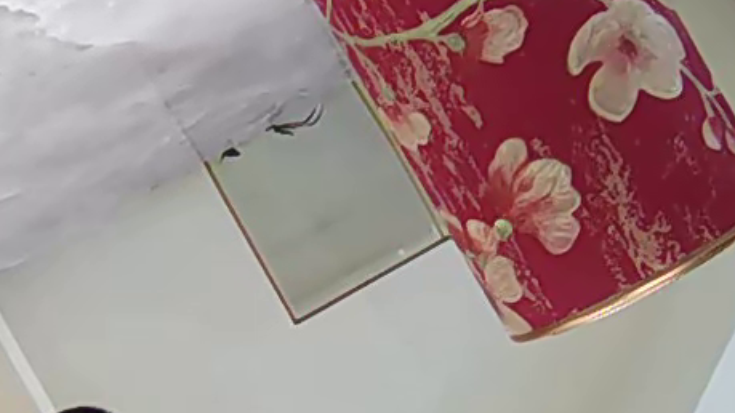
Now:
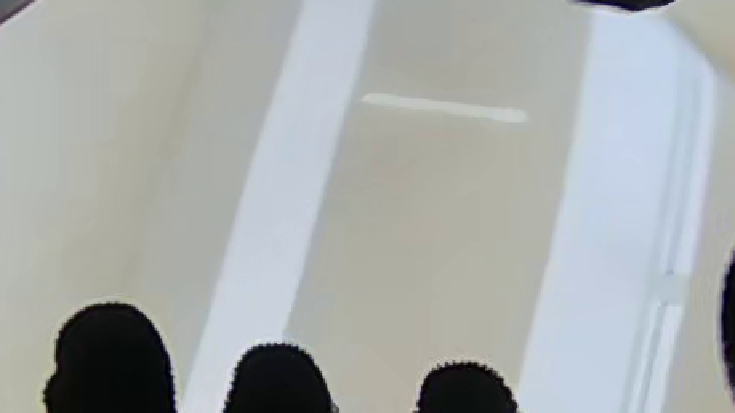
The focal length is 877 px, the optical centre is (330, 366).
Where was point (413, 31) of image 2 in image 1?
out of view
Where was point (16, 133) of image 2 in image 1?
[484, 348]
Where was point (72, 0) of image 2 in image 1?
hidden
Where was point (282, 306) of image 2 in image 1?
out of view
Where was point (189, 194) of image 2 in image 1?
out of view
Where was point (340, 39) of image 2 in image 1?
out of view
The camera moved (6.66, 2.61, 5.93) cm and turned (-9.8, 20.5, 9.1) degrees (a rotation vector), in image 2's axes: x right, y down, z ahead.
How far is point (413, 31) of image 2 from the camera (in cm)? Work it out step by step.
Match in image 1: out of view, so can't triangulate
Estimated depth ≈ 62.3 cm
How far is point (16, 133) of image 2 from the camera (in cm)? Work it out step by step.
Match in image 1: (484, 348)
Lens distortion: small
With the camera's turn undone = (484, 348) rotated by (9.8, -20.5, -9.1) degrees = (150, 195)
Shift in x = 150 - 16 = 134 px
Pixels from centre = 150 - 330 = -180 px
Depth = (focal length × move right - pixels from centre × move ahead) / shift = (877 × 6.66 - (-180) × 5.93) / 134 = (5840.82 - (-1067.4)) / 134 = 6908.22 / 134 = 51.6 cm
